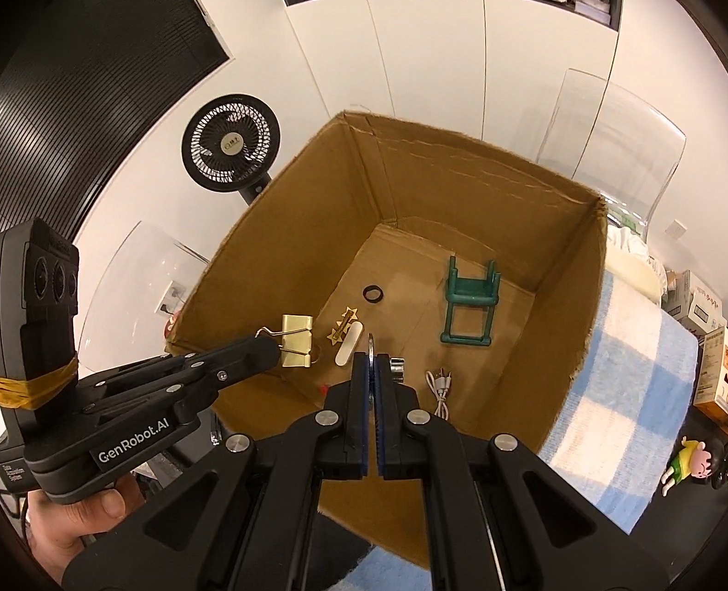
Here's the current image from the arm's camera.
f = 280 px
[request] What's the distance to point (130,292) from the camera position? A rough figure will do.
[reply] 50cm.
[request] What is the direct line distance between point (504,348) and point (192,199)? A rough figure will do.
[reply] 64cm.
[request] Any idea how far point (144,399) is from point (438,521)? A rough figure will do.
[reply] 12cm.
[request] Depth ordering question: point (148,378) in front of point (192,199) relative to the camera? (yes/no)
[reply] Yes.
